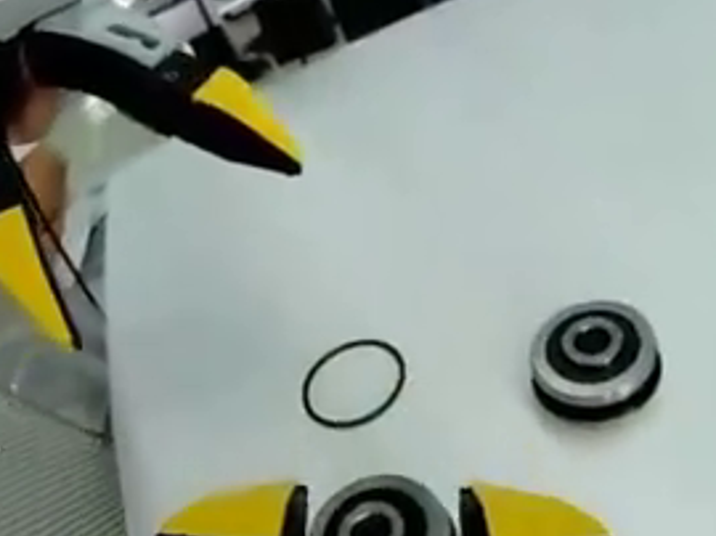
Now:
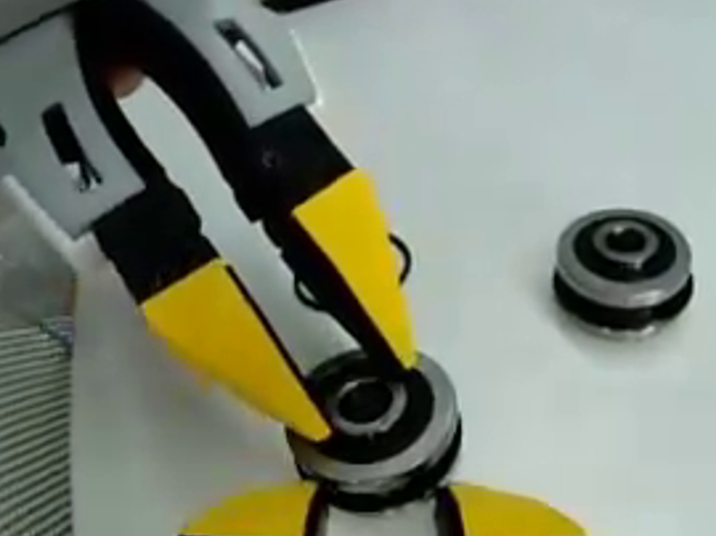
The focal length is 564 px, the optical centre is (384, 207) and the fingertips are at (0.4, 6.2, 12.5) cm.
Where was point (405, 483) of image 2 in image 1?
out of view
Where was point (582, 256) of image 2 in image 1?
[553, 361]
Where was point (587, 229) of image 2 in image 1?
[556, 331]
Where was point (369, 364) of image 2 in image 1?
[373, 493]
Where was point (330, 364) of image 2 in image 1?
[341, 495]
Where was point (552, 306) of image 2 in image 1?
[536, 400]
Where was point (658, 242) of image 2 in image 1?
[624, 336]
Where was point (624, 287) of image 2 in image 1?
[595, 389]
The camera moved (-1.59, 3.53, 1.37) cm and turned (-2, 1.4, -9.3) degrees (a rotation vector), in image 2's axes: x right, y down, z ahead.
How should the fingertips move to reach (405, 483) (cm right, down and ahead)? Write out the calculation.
Match in image 1: out of view, so can't triangulate
Depth ≈ 11.2 cm
Right of the camera ≈ 0.5 cm
Down from the camera ≈ 6.0 cm
From the fingertips = (right, down, depth) - fingertips = (0.5, 6.0, 11.2) - (0.4, 6.2, 12.5) = (0.1, -0.2, -1.3) cm
Between the fingers? yes
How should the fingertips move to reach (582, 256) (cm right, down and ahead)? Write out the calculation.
Match in image 1: (553, 361)
Lens distortion: too large to triangulate
Depth ≈ 15.7 cm
Right of the camera ≈ 5.8 cm
Down from the camera ≈ 1.4 cm
From the fingertips = (right, down, depth) - fingertips = (5.8, 1.4, 15.7) - (0.4, 6.2, 12.5) = (5.4, -4.8, 3.2) cm
Between the fingers? no
